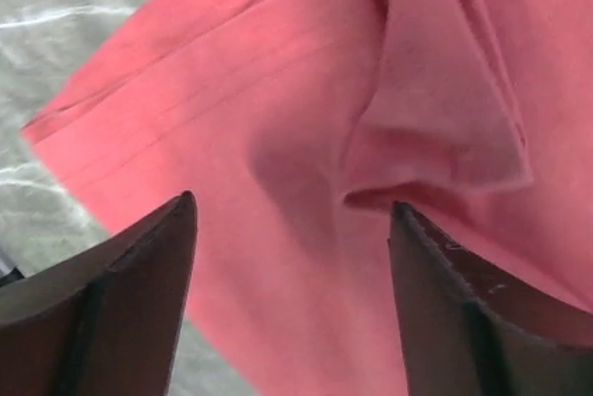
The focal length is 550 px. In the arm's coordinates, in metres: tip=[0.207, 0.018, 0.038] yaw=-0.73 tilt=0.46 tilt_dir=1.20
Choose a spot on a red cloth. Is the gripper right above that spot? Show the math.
Red cloth: at (486, 16)
Going straight down, the gripper lands at: (313, 157)
Error right in the picture ≈ 0.047 m
Error up in the picture ≈ 0.050 m
Picture right, in the arm's axes = (cos(yaw), sin(yaw)) = (cos(-0.73), sin(-0.73)) = (0.745, -0.667)
Picture up, in the arm's axes = (-sin(yaw), cos(yaw)) = (0.667, 0.745)
Move = error right · picture right + error up · picture up = 0.047 · (0.745, -0.667) + 0.050 · (0.667, 0.745) = (0.068, 0.006) m
Goal = tip + move = (0.207, 0.018) + (0.068, 0.006) = (0.275, 0.024) m
Length of the move = √(0.068² + 0.006²) = 0.068 m
Lined up (within 0.02 m)? 0.068 ≥ 0.02, so no
